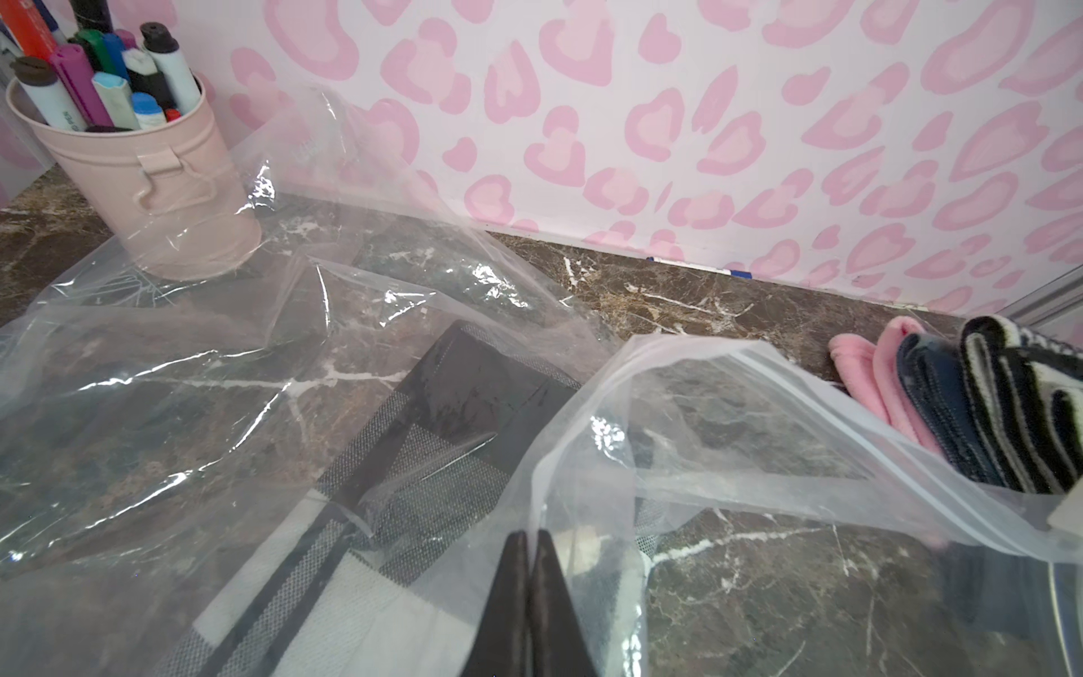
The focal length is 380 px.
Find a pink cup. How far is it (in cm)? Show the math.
Location: (159, 181)
Edge pixels: (90, 201), (209, 106)
Span in pixels = √((209 - 90)² + (201 - 106)²) = 152 px
True span ≈ 9.5 cm
Depth = focal length × true span / span in pixels = 380 × 9.5 / 152 = 23.8 cm
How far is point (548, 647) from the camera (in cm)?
6.2
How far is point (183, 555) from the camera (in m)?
0.21
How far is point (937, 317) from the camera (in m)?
0.53
